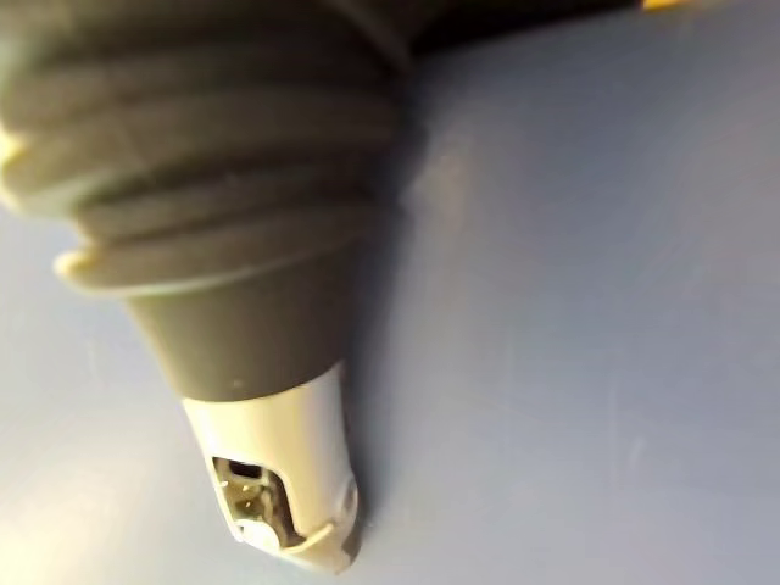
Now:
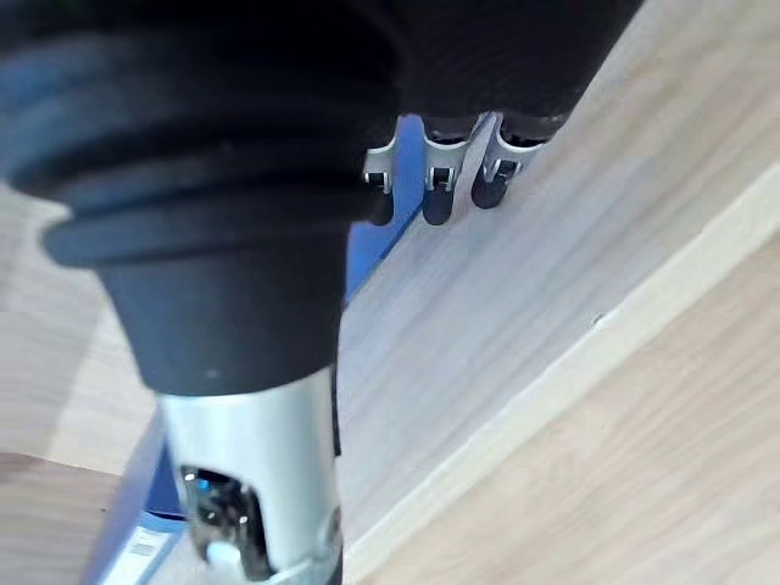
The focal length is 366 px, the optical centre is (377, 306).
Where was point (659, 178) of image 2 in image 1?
out of view
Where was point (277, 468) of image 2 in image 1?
moved
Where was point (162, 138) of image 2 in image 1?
on the gripper
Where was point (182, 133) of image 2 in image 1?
on the gripper
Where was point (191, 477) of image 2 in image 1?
on the gripper
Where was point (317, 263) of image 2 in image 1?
on the gripper
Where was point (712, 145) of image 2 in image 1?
out of view
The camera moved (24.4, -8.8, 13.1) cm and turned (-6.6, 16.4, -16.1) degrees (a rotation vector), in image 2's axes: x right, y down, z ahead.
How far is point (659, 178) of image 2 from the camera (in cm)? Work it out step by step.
Same point in image 1: out of view, so can't triangulate
Estimated depth: about 12.4 cm
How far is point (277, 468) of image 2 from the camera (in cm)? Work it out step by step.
Same point in image 1: it moved, so can't triangulate
Estimated depth: about 6.5 cm
